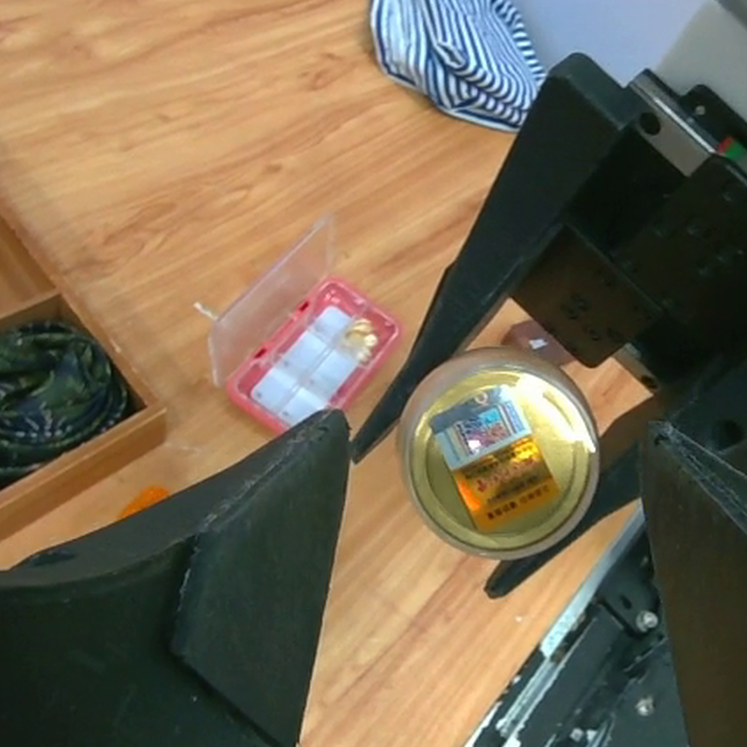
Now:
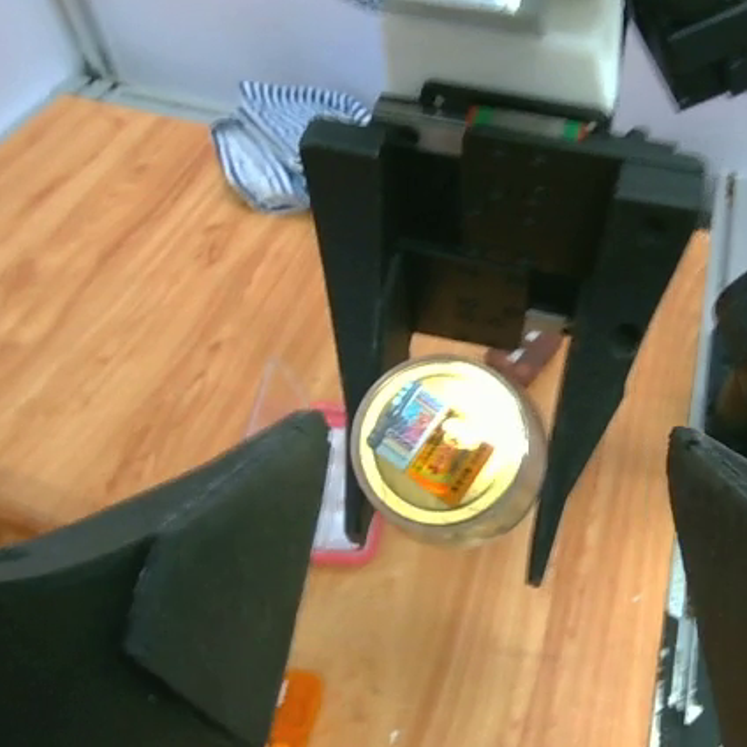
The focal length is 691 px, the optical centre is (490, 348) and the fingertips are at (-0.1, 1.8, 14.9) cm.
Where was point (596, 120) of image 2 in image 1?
out of view
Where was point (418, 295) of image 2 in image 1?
[539, 266]
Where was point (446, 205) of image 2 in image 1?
[627, 203]
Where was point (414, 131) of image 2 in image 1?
[657, 124]
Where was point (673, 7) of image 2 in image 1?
out of view
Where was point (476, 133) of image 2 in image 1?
[724, 165]
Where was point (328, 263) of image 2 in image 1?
[494, 196]
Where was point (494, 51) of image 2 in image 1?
out of view
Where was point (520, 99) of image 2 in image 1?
out of view
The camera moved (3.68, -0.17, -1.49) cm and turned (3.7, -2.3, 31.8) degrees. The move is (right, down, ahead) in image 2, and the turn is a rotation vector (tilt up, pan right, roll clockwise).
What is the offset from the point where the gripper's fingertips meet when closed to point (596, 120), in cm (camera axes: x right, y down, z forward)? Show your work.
Same point in image 1: out of view, so can't triangulate
Estimated depth ≈ 17.4 cm
Right of the camera = (x - centre x) × depth / focal length = (596 - 490) × 17.4 / 691 = 2.7 cm
Down from the camera = (y - centre y) × depth / focal length = (120 - 348) × 17.4 / 691 = -5.7 cm
Offset = (right, down, depth) - fingertips = (2.7, -5.7, 17.4) - (-0.1, 1.8, 14.9) = (2.8, -7.5, 2.5) cm
Between the fingers? no
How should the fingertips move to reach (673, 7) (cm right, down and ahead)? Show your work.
Same point in image 1: out of view, so can't triangulate
Estimated depth ≈ 21.6 cm
Right of the camera ≈ 5.8 cm
Down from the camera ≈ -10.8 cm
Offset = (right, down, depth) - fingertips = (5.8, -10.8, 21.6) - (-0.1, 1.8, 14.9) = (5.9, -12.6, 6.7) cm
Between the fingers? no
